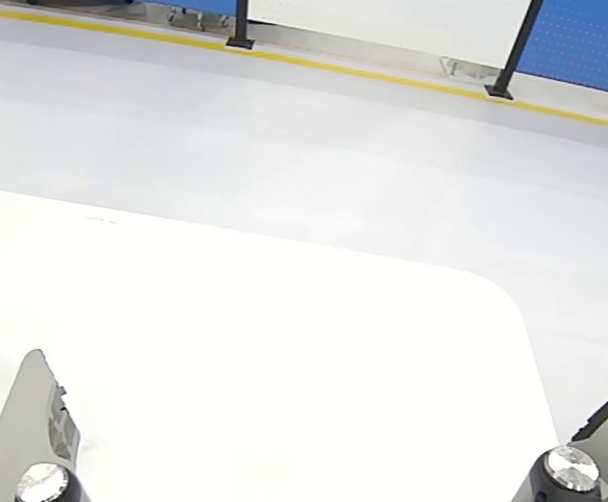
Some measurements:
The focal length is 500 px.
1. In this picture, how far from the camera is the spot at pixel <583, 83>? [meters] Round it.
about 2.72 meters
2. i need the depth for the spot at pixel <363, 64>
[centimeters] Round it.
about 275 centimeters
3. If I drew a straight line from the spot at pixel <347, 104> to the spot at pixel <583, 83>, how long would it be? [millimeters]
about 1400 millimeters
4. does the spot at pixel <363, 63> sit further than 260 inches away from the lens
no
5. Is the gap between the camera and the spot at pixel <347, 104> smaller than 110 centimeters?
no
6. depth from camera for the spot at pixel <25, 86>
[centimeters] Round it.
about 205 centimeters
